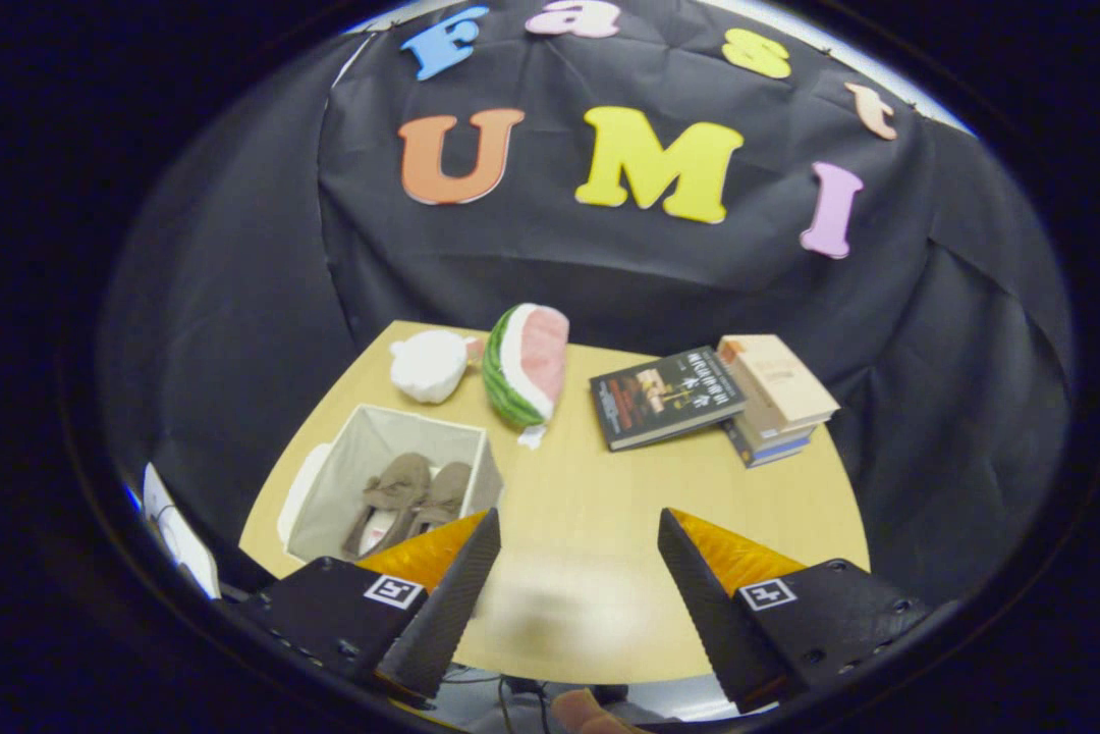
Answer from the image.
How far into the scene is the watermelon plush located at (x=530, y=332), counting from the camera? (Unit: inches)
24 in

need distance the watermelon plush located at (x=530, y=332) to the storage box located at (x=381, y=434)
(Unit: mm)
338 mm

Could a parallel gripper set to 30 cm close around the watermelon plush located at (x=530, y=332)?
Yes

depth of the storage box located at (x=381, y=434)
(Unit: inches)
16 in

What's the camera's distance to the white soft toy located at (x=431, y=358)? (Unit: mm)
562 mm

